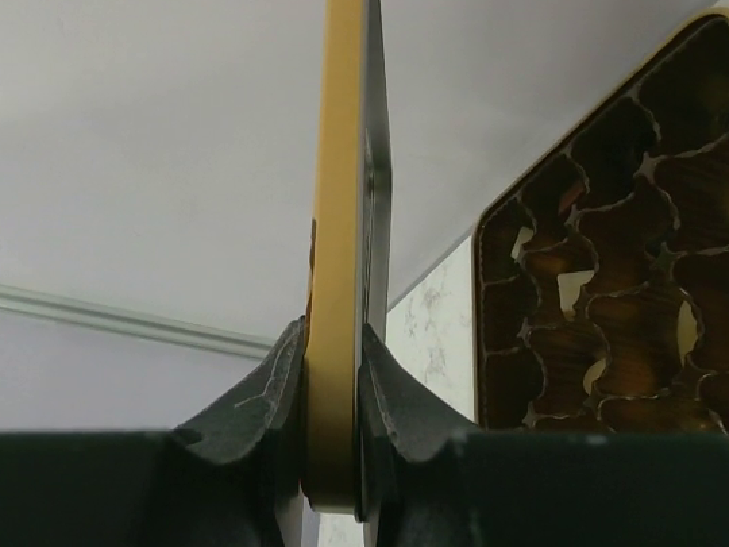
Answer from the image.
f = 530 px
Depth check: which is nearer the camera, point 330,486 or point 494,88? Reply in plain English.
The nearer one is point 330,486.
Determine whether point 222,347 or point 39,93 is closer to the camera. Reply in plain English.
Pretty sure it's point 39,93.
Estimate the distance between the camera and point 560,501. Answer in centimetres. Reply in plain English.
About 3.2 centimetres from the camera.
how far away is point 174,111 from the camera in this shot
Answer in centimetres. Reply in plain English.
39.5 centimetres from the camera.
Estimate the distance that separates point 330,486 and point 174,111. Answer in centimetres. Reply in plain English.
Somewhere around 36.3 centimetres.
Point 84,301 closer than 200 centimetres to the lens?
Yep.
need distance point 560,501 to point 84,301
Answer in centimetres. Reply in plain English.
Approximately 82.0 centimetres.
